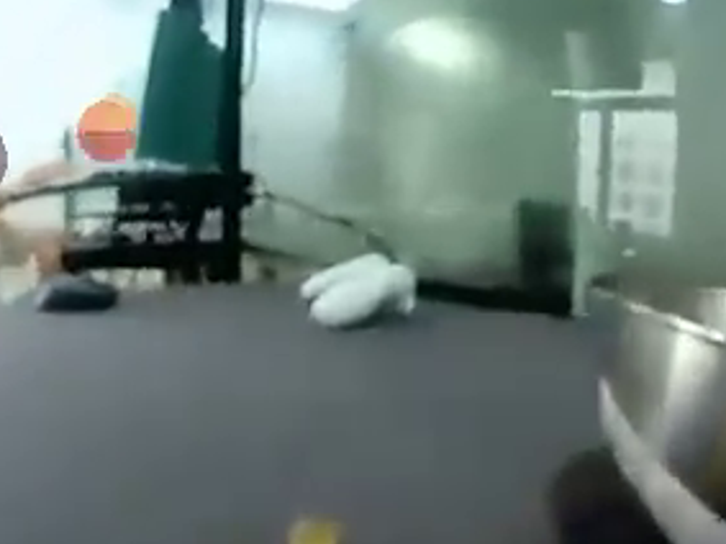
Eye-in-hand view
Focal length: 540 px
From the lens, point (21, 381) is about 30.4 cm away.
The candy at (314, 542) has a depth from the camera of 16.1 cm.
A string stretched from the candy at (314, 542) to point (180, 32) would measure 83.0 cm.
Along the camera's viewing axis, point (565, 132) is 66.3 cm out.
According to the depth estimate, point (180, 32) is 77.9 cm from the camera.
